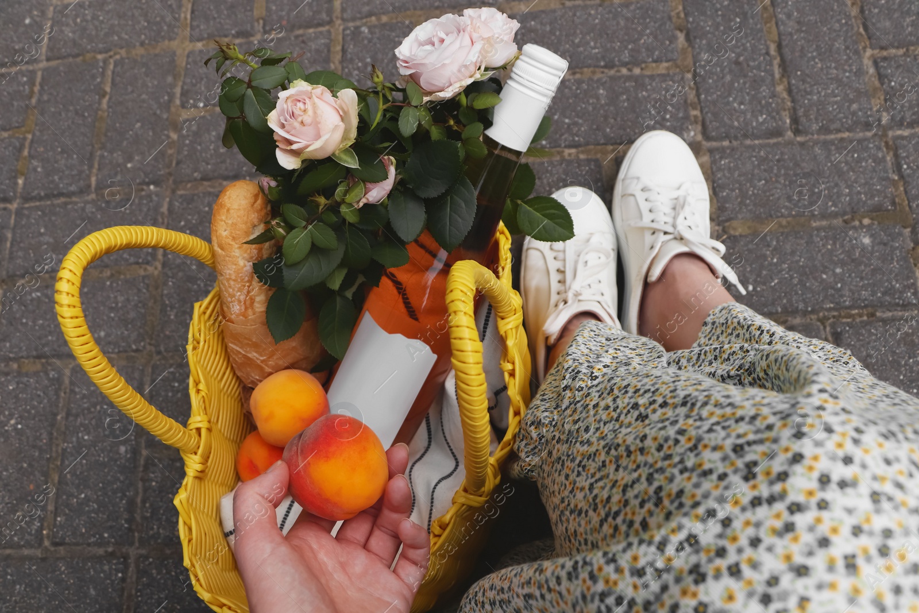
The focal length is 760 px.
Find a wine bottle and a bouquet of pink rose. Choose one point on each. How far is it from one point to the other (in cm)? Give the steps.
Wine bottle: pixel (417, 286), depth ≈ 54.9 cm
Bouquet of pink rose: pixel (370, 162), depth ≈ 46.2 cm
Difference in the image plane ≈ 7.7 cm
Depth difference = 54.9 - 46.2 = 8.7 cm
Straight-line distance = sqrt(difference in the image plane^2 + depth difference^2) = sqrt(7.7^2 + 8.7^2) = 11.6 cm
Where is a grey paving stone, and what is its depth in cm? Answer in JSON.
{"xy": [800, 178], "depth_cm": 73.7}
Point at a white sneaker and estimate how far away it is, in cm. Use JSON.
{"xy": [661, 216], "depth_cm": 70.6}
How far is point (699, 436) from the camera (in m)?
0.372
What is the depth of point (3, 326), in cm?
76.4
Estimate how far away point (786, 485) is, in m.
0.344
